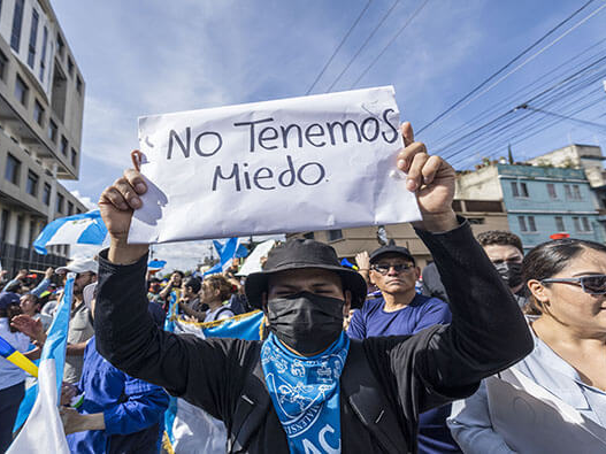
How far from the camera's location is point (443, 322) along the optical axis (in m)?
2.63

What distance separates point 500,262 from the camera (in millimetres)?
3375

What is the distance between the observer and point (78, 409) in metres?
2.64

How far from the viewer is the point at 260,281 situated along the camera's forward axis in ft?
6.18

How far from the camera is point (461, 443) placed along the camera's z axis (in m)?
1.85

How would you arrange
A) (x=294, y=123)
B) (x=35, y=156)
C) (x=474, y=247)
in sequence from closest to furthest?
1. (x=474, y=247)
2. (x=294, y=123)
3. (x=35, y=156)

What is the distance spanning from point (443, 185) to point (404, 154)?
0.20 meters

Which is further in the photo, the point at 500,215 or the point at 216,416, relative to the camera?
the point at 500,215

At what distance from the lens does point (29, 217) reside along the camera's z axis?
25.5 m

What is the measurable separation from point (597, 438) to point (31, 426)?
8.50 ft

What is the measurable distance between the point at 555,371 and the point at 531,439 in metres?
0.33

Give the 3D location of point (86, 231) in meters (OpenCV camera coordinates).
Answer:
(-3.03, 0.06, 4.92)

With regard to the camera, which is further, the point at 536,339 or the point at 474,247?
the point at 536,339

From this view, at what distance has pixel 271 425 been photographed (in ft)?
4.83

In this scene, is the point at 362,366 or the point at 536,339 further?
the point at 536,339

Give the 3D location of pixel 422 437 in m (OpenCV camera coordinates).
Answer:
(0.73, 1.31, 2.35)

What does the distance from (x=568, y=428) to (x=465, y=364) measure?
2.38 ft

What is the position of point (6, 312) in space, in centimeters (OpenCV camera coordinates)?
(-337, 96, 392)

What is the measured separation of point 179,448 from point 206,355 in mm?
1600

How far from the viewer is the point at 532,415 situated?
1751 mm

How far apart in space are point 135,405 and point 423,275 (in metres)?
3.04

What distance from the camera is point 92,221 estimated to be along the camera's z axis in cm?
505

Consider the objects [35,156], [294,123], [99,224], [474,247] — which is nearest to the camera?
[474,247]
